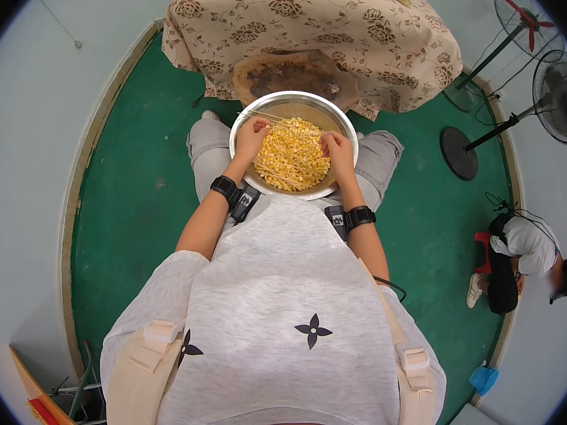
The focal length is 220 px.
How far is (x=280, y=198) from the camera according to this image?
381mm

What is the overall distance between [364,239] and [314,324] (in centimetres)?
22.5

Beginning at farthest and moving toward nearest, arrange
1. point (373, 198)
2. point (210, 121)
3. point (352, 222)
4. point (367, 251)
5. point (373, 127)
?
point (373, 127), point (210, 121), point (373, 198), point (352, 222), point (367, 251)

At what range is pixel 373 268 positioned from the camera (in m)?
0.363

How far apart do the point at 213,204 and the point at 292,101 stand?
1.165ft

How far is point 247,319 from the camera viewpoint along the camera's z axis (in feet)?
0.629

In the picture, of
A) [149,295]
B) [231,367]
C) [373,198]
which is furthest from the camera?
[373,198]

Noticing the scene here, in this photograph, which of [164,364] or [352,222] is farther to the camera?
[352,222]

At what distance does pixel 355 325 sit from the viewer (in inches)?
7.36

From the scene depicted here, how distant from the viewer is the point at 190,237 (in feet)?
1.108

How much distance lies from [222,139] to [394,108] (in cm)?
83.8

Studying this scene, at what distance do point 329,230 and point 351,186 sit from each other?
110mm

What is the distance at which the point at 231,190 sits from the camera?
405 millimetres

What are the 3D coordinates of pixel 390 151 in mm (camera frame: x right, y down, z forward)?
(302, -173, 546)

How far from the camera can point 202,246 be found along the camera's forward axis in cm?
33.6

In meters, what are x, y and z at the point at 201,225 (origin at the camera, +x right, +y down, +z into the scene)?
(-0.137, 0.022, 0.349)

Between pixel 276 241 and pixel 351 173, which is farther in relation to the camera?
pixel 351 173

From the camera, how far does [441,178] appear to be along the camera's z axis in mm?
1117

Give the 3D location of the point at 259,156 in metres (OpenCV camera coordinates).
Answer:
(-0.062, -0.147, 0.556)

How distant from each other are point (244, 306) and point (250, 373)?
0.069 metres

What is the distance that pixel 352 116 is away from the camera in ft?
3.800

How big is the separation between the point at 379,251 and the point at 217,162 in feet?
1.346

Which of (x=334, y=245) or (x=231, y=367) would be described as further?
(x=334, y=245)
